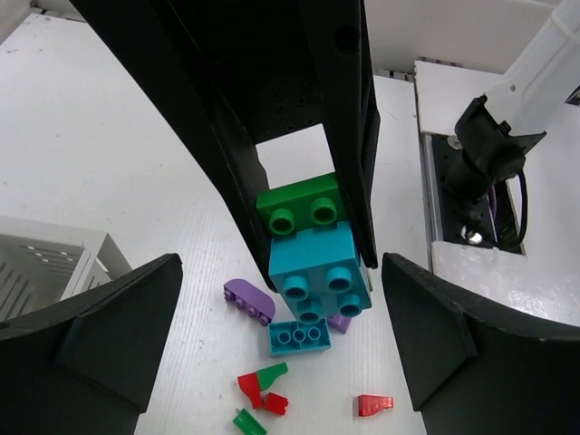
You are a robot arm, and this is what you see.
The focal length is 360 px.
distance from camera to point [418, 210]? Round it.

~0.50 metres.

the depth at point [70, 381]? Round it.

~0.08 metres.

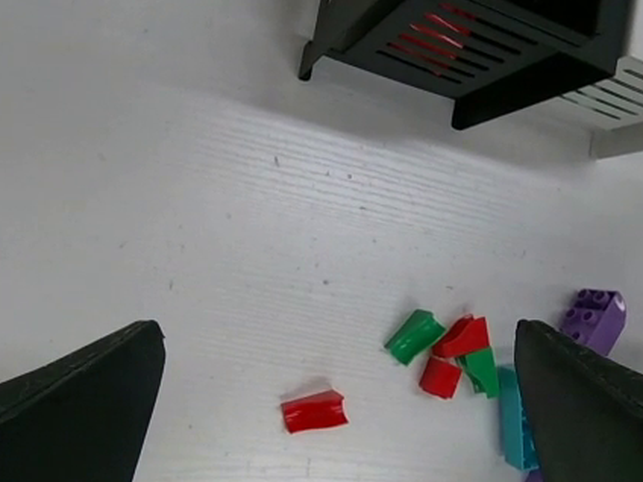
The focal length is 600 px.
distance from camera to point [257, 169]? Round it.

~0.33 metres.

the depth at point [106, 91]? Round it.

~0.31 metres.

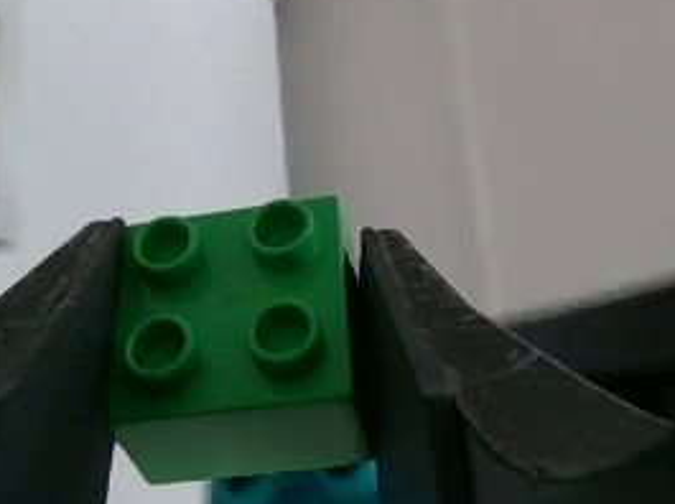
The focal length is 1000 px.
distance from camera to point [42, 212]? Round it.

~0.55 metres.

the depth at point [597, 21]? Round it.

~0.82 metres.

